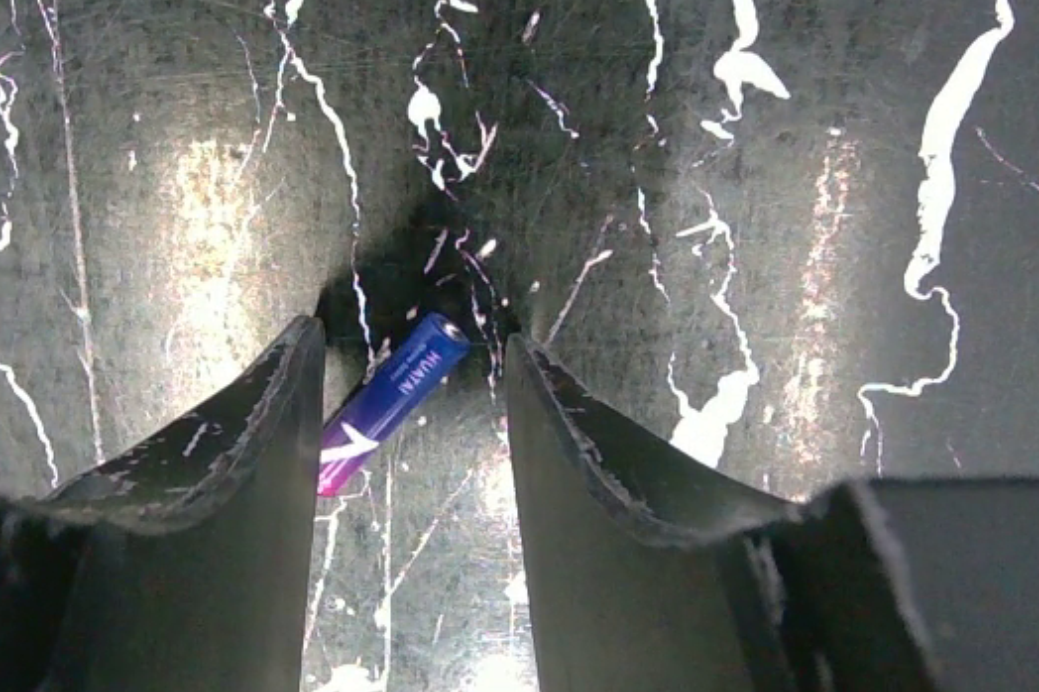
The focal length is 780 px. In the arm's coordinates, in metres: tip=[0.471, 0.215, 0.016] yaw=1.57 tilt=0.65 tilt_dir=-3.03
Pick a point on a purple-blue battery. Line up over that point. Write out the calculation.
Purple-blue battery: pixel (411, 373)
Spot straight below the gripper: (424, 359)
Error right in the picture ≈ -0.002 m
Error up in the picture ≈ -0.003 m
Picture right, in the arm's axes = (cos(yaw), sin(yaw)) = (cos(1.57), sin(1.57)) = (0.001, 1.000)
Picture up, in the arm's axes = (-sin(yaw), cos(yaw)) = (-1.000, 0.001)
Move = error right * picture right + error up * picture up = -0.002 * (0.001, 1.000) + (-0.003) * (-1.000, 0.001) = (0.003, -0.002) m
Goal = tip + move = (0.471, 0.215) + (0.003, -0.002) = (0.474, 0.213) m
Length of the move = sqrt(0.003^2 + (-0.002)^2) = 0.004 m
Lined up already (within 0.02 m)? 0.004 < 0.02, so yes
